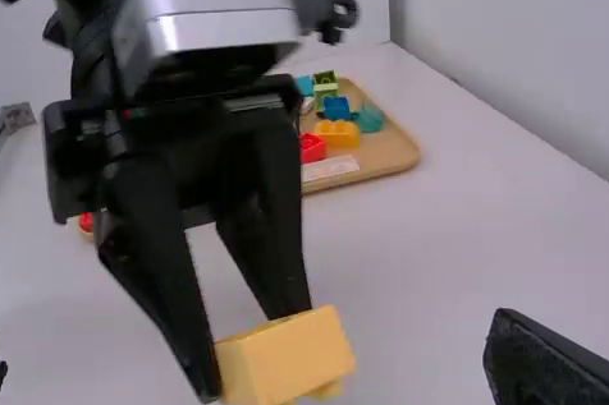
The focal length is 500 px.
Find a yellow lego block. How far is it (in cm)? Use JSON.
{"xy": [287, 358], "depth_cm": 13.9}
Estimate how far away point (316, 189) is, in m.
0.53
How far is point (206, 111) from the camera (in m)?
0.18
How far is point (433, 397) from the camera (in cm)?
31.4
